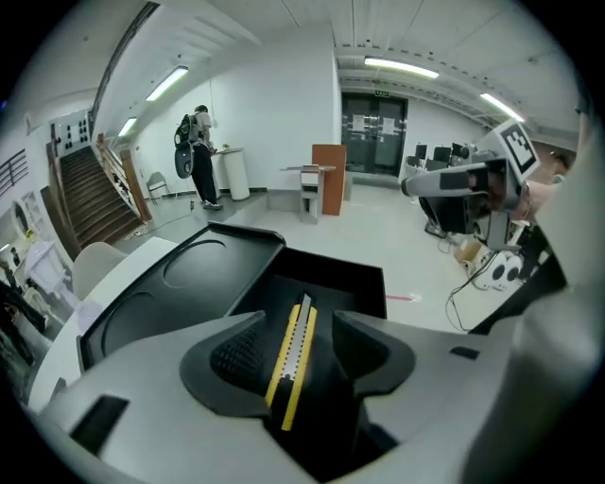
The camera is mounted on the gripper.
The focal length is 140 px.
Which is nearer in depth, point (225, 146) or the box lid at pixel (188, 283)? box lid at pixel (188, 283)
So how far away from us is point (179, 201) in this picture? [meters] 2.47
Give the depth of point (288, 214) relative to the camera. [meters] 2.36
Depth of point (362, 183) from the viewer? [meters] 3.86
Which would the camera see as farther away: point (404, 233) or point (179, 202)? point (179, 202)
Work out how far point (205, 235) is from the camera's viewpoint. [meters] 0.19
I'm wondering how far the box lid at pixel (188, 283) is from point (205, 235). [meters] 0.09
